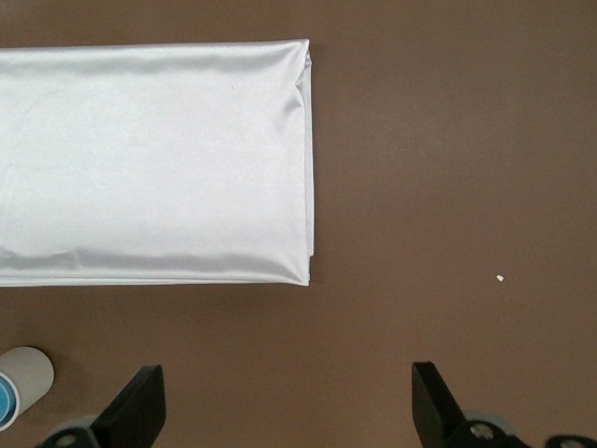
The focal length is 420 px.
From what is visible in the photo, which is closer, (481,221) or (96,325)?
(481,221)

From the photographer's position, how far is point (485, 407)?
63.5 cm

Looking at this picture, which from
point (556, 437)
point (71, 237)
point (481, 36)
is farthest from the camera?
point (71, 237)

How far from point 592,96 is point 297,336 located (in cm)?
55.3

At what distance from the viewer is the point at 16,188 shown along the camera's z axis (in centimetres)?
63.8

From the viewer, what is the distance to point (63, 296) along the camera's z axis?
0.663 m

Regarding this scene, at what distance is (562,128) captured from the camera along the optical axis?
58.2 cm

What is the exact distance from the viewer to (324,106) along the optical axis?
0.602 m

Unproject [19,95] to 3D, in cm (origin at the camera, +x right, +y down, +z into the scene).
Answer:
(-40.9, -18.9, 62.5)

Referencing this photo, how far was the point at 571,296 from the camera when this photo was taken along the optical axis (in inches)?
23.90

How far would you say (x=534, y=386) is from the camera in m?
0.626

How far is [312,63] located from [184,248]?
1.077 feet

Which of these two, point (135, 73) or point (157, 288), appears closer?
point (135, 73)

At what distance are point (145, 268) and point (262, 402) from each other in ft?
0.900

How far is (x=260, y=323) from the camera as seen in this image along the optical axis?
0.645 m

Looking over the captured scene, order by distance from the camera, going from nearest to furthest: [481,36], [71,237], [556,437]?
[556,437] → [481,36] → [71,237]

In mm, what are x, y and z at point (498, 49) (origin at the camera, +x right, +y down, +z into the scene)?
(284, -248, 576)

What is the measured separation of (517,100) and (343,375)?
48.0cm

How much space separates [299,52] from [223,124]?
0.148 m

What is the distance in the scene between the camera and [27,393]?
614mm

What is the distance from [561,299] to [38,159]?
804 millimetres

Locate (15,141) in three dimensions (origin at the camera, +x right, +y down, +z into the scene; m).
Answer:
(-0.417, -0.122, 0.632)
